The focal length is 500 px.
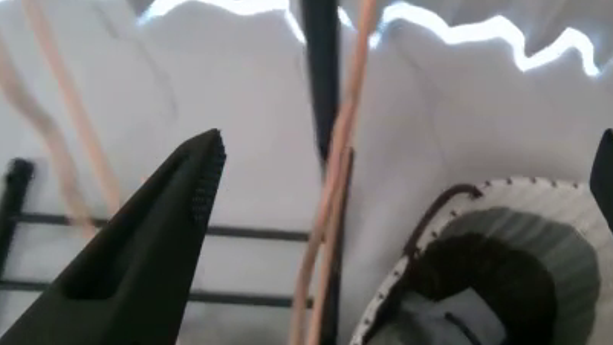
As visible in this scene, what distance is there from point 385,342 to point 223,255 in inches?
19.26

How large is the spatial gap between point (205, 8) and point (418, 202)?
2.434ft

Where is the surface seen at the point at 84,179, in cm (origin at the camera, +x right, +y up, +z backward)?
(-50.1, -1.5, -121.0)

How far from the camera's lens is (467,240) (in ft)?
3.169

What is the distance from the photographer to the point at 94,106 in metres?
1.265

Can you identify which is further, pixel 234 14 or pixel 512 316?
pixel 234 14

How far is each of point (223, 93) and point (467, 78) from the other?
0.613m

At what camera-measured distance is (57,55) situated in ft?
4.298

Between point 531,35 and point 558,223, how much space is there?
0.613 m

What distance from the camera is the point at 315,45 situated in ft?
0.926

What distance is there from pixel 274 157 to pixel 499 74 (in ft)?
2.016

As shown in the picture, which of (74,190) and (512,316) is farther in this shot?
(74,190)

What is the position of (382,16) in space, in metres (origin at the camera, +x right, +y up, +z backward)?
(0.193, 0.395, -1.230)

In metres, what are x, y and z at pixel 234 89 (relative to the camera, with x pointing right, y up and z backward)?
(-0.173, 0.206, -1.258)

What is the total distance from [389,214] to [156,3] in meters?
0.798

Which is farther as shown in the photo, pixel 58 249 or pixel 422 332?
pixel 58 249

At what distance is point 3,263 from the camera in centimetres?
115.3

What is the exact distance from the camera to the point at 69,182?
1.211 m

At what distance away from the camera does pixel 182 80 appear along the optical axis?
1272 millimetres

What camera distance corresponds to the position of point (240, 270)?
3.663 feet

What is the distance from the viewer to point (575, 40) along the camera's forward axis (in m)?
1.219
